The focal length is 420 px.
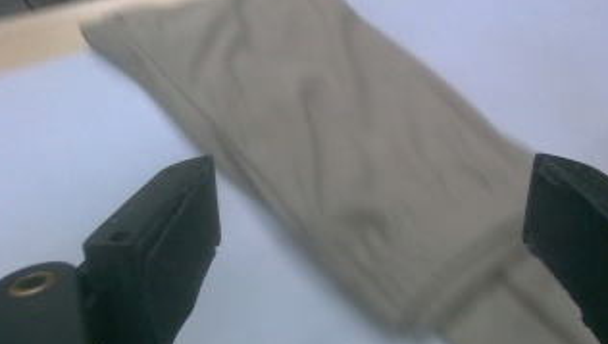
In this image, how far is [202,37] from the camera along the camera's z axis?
29.5 cm

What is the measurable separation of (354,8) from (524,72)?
0.484 feet

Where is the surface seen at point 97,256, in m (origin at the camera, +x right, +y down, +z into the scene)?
(-0.031, 0.013, 0.066)

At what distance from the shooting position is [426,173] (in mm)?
239

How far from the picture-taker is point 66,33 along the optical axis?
342 mm

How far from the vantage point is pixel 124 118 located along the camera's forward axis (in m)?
0.257

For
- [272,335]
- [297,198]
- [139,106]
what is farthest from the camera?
[139,106]

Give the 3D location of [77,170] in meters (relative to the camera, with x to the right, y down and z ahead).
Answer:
(-0.121, -0.001, 0.232)

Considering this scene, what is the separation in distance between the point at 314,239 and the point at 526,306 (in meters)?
0.106

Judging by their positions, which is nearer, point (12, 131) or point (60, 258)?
point (60, 258)

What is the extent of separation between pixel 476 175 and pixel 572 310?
0.277ft

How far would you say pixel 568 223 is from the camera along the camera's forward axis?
8.0cm

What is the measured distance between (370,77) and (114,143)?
16.8 cm

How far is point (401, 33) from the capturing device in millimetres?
332

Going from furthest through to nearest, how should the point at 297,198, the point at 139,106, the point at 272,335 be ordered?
the point at 139,106
the point at 297,198
the point at 272,335

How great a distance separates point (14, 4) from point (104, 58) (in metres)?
1.479

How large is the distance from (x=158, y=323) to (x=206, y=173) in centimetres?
3.3

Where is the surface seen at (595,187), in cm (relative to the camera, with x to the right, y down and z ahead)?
(5.6, 0.3, 7.7)

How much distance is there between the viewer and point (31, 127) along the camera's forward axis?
249mm

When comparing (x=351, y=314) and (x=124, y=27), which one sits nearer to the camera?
(x=351, y=314)

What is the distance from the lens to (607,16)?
37.3 cm

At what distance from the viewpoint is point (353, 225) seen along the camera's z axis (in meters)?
0.216

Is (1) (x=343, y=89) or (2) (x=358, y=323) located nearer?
(2) (x=358, y=323)
